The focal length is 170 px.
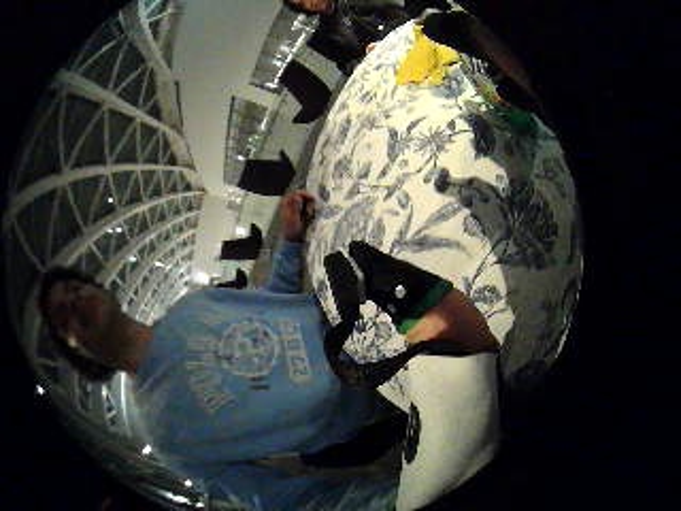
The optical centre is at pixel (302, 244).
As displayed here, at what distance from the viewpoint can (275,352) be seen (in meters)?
0.260

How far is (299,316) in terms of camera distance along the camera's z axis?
0.347 m

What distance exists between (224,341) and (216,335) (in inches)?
0.91

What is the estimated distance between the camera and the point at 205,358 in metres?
0.217

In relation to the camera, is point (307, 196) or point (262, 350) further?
point (307, 196)

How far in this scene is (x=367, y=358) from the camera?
6.76 inches

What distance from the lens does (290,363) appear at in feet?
0.804

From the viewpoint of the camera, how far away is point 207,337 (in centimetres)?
25.5

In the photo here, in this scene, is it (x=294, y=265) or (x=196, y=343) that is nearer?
(x=196, y=343)

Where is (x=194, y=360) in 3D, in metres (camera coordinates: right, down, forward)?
(-0.182, 0.198, 0.208)

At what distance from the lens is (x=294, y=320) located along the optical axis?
333 mm

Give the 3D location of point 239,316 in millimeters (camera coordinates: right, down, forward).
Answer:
(-133, 153, 319)

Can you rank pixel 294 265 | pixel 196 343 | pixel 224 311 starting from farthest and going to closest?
pixel 294 265, pixel 224 311, pixel 196 343

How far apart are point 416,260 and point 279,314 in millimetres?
291

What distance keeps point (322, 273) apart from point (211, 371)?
269 millimetres

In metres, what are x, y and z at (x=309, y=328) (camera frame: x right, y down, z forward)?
(0.016, 0.176, 0.319)

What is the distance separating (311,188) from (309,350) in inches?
17.35

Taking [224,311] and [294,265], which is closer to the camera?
[224,311]

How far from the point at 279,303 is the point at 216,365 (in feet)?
0.650

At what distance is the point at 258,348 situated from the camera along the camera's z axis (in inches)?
10.27

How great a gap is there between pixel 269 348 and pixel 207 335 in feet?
0.396

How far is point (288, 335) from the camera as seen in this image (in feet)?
0.972

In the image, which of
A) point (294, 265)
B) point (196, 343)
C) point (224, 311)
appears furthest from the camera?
point (294, 265)
